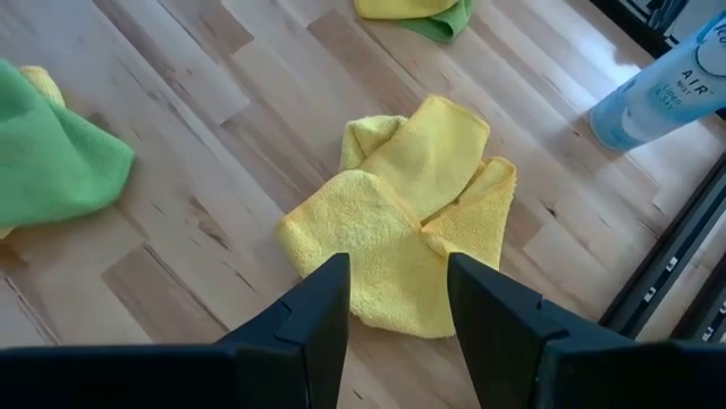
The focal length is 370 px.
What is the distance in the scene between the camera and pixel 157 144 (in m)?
0.305

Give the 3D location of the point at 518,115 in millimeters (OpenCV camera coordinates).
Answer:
(146, -88, 360)

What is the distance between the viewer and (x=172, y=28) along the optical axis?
0.334 meters

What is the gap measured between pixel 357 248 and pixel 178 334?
0.484ft

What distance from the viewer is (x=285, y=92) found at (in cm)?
33.3

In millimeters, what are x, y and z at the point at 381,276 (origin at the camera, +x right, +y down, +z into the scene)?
(9, 56, 287)

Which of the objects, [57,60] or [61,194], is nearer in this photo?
[61,194]

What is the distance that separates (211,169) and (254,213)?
0.052m

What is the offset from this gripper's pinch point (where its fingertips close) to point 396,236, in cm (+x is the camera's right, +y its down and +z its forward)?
(1.0, 0.6, 17.9)

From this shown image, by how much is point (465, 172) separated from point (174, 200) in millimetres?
240

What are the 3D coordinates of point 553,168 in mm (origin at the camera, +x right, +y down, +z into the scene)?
(174, -35, 350)

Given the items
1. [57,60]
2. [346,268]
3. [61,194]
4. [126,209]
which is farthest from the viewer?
[57,60]

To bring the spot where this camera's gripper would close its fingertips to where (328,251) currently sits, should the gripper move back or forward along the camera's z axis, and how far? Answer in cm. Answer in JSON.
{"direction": "forward", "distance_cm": 17.4}

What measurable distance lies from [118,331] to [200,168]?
0.135 meters

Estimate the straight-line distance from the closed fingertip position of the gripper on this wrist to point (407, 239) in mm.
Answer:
182

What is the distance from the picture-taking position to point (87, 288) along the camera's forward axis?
0.888 feet

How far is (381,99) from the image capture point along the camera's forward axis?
34.4cm

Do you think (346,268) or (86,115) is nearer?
(346,268)

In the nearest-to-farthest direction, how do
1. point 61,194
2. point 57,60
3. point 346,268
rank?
point 346,268 < point 61,194 < point 57,60

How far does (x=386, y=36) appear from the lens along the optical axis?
1.188 ft

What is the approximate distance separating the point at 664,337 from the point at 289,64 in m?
0.410

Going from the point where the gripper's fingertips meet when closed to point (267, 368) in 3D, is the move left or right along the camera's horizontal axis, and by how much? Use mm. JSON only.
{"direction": "left", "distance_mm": 22}

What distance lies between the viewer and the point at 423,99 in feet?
1.148

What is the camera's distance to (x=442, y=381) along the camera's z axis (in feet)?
0.946

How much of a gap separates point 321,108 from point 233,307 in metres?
0.184

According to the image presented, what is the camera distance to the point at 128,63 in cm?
32.0

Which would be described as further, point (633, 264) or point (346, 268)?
point (633, 264)
